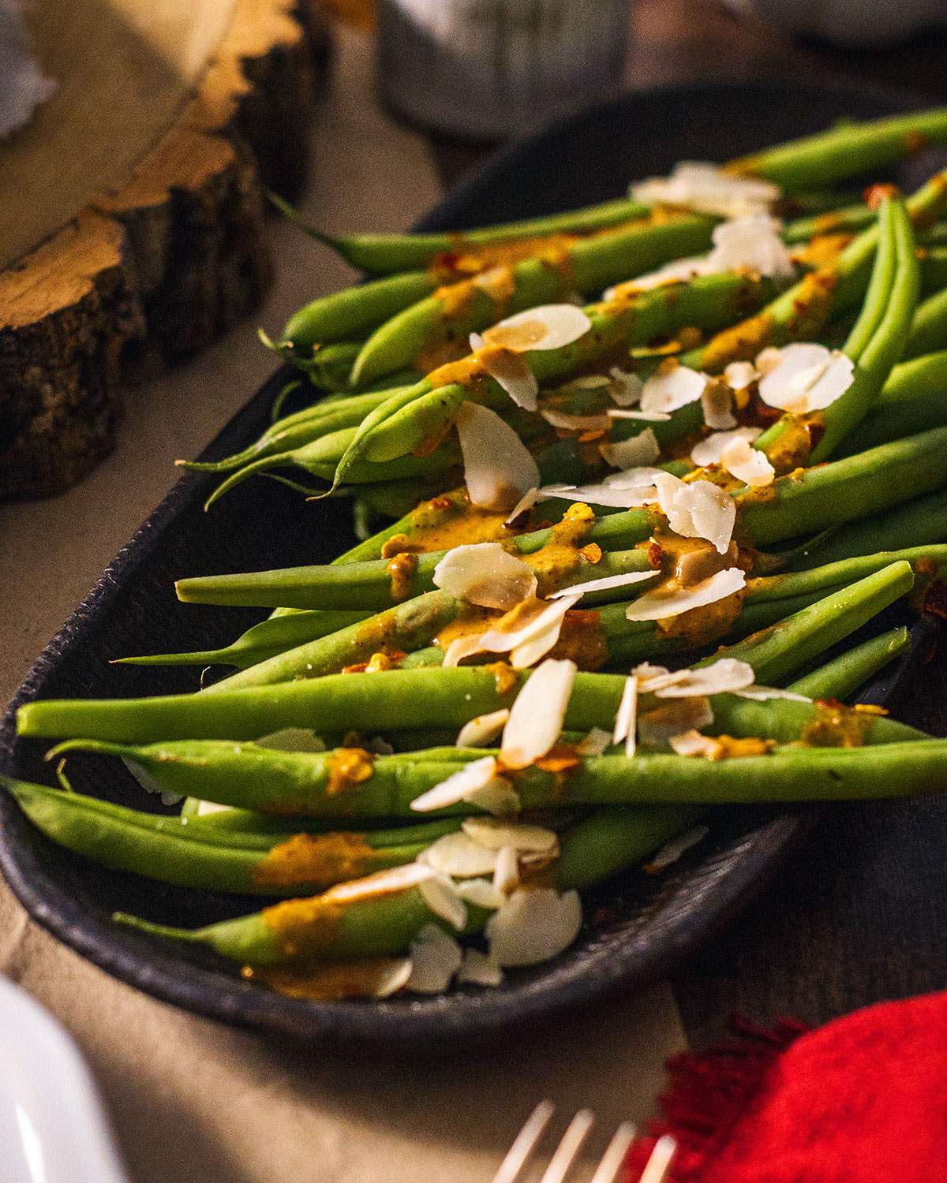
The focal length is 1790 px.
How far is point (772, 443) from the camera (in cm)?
30.5
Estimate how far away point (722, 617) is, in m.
0.284
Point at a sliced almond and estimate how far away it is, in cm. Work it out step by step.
Position in the image: (537, 714)
Endpoints: (511, 766), (563, 662)
Apparent size = sqrt((563 - 511)^2 + (766 - 662)^2) = 116 px
Real size: about 1.7 cm
Depth = focal length * real size / apparent size = 1790 * 1.7 / 116 = 26.2 cm
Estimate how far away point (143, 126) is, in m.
0.363
